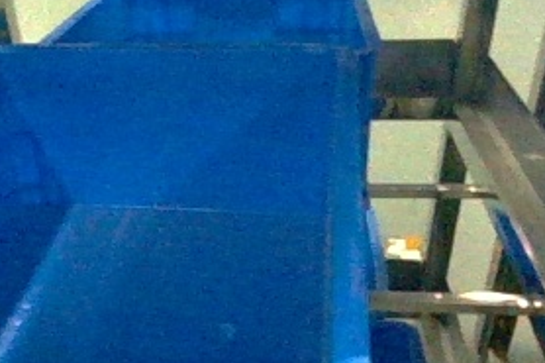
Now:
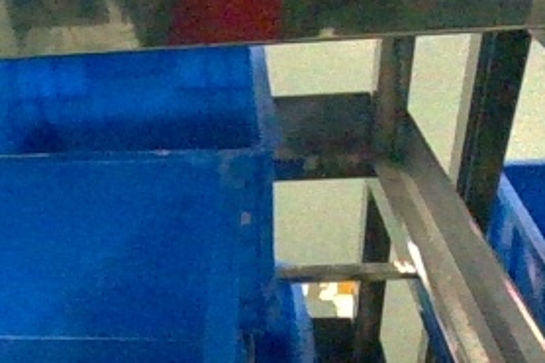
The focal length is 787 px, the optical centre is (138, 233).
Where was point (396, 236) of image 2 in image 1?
[473, 165]
